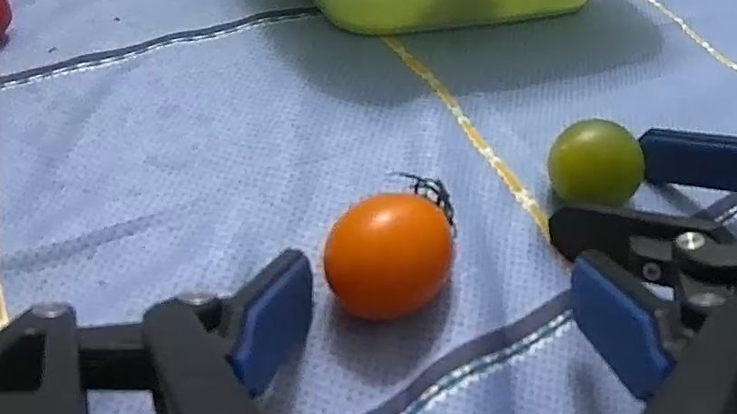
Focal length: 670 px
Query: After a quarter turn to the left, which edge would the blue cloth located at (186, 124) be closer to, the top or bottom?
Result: Bottom
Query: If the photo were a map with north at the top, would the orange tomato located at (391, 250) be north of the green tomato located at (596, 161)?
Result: No
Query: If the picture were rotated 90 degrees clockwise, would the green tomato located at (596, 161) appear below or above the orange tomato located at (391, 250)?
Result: Below
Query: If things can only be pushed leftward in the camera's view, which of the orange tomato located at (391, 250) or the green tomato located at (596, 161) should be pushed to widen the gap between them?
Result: The orange tomato
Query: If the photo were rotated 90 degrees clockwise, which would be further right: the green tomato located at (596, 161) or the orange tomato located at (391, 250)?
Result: The green tomato
